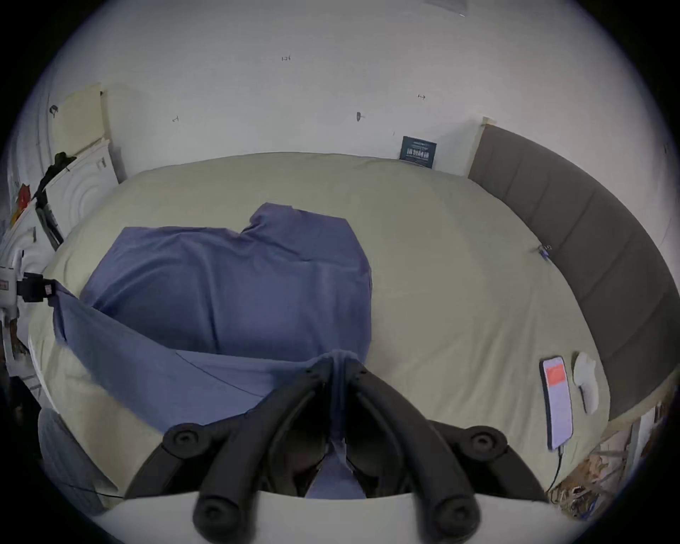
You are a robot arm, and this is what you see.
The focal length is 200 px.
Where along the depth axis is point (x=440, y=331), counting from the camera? 24.6 cm
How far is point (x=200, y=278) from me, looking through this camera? 24.2 cm
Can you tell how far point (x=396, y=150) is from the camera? 83.0 cm
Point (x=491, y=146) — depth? 59.4 cm
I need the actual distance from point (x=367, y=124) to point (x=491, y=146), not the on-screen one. 56.7 cm
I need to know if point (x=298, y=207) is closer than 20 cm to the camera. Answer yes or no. no
